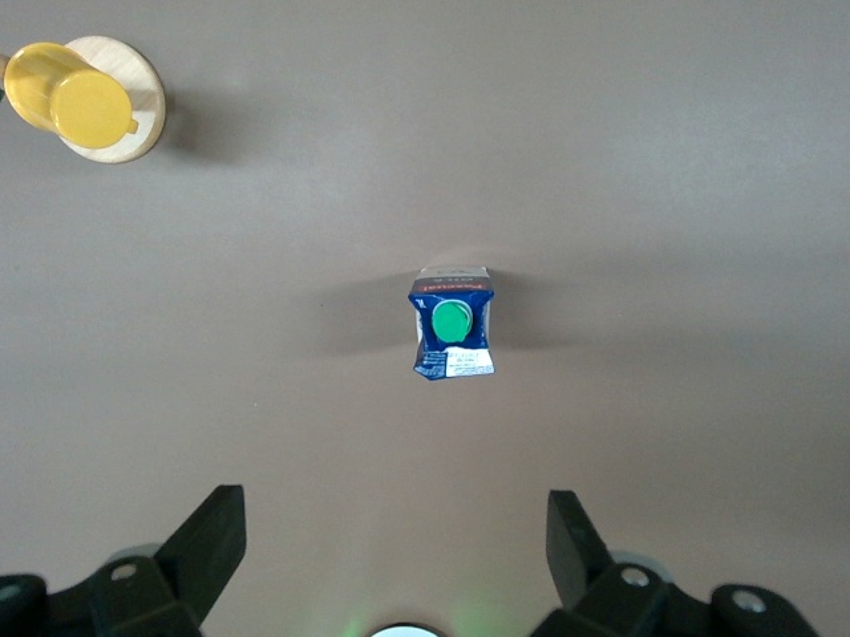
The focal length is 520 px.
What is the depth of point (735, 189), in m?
0.57
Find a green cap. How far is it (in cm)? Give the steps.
Pixel: (453, 315)
Edge pixels: (452, 300), (452, 341)
Span in pixels = 341 - 300 = 41 px
Physical span: about 3.3 cm
Depth = focal length * physical span / span in pixels = 520 * 3.3 / 41 = 41.9 cm
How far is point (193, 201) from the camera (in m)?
0.60
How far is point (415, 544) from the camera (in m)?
0.69
